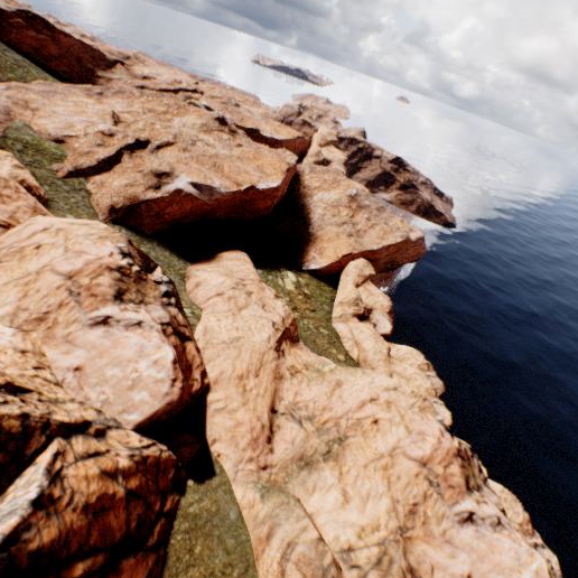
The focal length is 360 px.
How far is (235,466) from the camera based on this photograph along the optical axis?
21801 mm

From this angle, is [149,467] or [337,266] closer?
[149,467]

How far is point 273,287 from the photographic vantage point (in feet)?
140

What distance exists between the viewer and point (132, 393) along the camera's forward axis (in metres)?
19.0

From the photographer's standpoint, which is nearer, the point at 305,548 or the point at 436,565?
the point at 305,548

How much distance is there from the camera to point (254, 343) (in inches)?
1137

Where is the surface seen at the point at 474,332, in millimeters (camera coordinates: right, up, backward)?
(27576, -6395, -56377)

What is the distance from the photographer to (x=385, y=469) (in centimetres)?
2419

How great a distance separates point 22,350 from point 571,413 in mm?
59735

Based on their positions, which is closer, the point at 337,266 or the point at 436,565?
the point at 436,565

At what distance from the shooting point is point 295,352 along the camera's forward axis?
31.5m

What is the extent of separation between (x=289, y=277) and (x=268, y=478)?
1094 inches

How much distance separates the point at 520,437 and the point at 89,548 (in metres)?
44.9

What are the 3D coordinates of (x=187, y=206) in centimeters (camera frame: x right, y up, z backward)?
(-1101, 889, -3764)

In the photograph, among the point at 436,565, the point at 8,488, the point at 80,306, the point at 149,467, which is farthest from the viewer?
the point at 436,565

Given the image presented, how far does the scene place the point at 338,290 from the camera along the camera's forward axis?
48.2m

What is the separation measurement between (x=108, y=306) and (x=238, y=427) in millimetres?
11125

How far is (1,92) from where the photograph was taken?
39.3 m

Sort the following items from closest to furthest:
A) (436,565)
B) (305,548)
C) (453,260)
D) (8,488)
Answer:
(8,488), (305,548), (436,565), (453,260)

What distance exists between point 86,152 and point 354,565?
43687 mm

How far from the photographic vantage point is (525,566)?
22.6 meters

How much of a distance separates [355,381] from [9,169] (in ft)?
111

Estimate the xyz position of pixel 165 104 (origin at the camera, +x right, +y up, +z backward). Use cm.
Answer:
(-2159, 3200, -5981)
